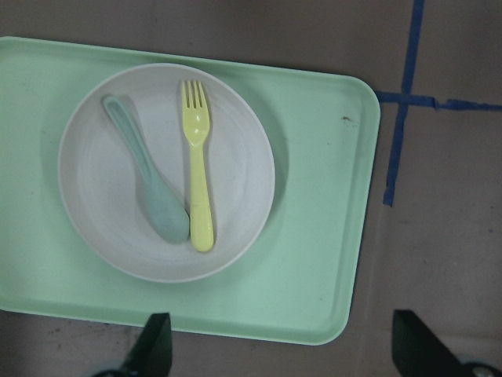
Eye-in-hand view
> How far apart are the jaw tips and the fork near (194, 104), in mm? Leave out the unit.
238
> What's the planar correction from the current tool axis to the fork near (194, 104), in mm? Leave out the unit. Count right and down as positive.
(-68, -121)
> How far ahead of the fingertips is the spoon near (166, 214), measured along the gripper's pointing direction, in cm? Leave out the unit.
20.0
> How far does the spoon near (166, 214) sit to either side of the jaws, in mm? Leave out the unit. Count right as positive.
-98
